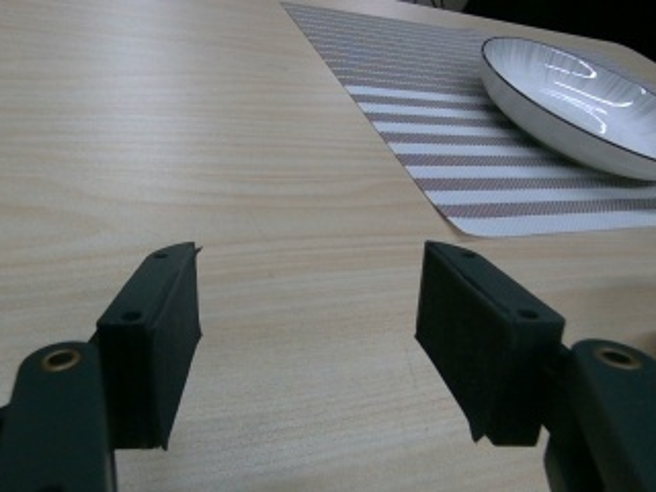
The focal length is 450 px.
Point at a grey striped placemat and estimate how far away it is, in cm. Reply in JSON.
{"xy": [499, 183], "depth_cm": 27.5}
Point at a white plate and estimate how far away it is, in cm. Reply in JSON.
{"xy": [589, 111], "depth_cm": 39.2}
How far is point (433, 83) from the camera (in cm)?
36.4
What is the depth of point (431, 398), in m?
0.16
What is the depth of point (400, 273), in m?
0.20
